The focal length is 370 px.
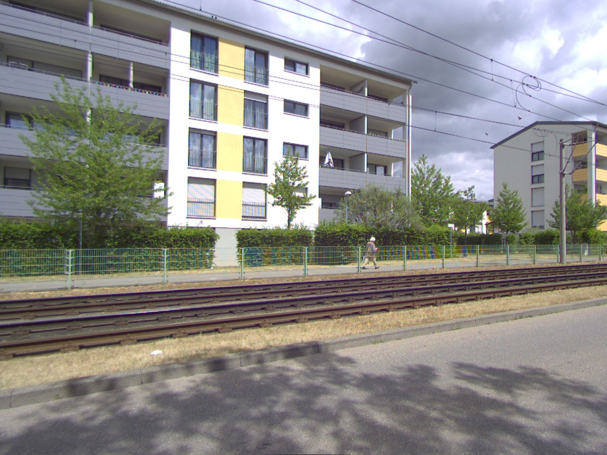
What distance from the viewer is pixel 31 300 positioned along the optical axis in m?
8.90

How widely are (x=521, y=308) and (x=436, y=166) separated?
96.2 feet

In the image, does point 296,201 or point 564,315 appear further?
point 296,201

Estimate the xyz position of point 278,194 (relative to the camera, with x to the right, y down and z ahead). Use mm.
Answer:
(-1635, -2054, 24076)

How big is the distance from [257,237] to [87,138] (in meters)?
8.76

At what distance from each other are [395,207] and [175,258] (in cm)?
1310

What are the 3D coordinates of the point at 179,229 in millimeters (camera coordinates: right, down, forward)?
(-5599, 107, 17039)

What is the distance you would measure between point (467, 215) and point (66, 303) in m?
24.5

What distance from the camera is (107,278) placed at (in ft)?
36.3

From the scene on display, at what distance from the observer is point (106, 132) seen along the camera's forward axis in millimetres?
16579

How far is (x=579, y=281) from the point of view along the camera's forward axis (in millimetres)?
12350

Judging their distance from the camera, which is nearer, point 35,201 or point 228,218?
point 35,201

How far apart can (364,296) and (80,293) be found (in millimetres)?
7620

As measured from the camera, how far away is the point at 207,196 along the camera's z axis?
72.6 ft

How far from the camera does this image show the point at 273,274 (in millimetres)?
13504

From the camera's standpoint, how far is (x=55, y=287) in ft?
34.0

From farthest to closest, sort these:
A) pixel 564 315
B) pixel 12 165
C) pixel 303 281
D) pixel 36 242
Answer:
pixel 12 165
pixel 36 242
pixel 303 281
pixel 564 315

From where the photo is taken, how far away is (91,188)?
50.9ft

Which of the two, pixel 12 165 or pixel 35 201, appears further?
pixel 12 165

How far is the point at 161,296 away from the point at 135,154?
10.9 meters

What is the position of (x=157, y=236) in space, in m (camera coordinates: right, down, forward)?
(-6.40, 0.40, 16.55)

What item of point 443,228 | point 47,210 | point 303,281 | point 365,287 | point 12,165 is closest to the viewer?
point 365,287

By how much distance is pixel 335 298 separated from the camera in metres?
9.47
